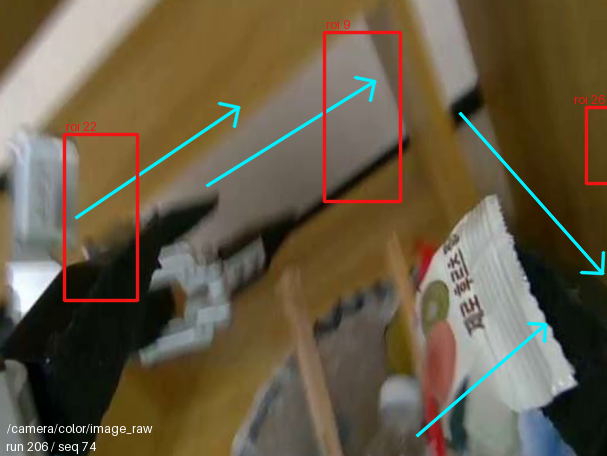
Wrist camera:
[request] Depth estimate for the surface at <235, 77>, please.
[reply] approx. 29.9 cm
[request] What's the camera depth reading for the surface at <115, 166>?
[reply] approx. 31.8 cm
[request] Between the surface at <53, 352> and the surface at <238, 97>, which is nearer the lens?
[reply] the surface at <53, 352>
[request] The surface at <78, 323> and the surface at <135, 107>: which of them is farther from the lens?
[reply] the surface at <135, 107>
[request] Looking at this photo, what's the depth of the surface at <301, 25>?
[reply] approx. 28.5 cm
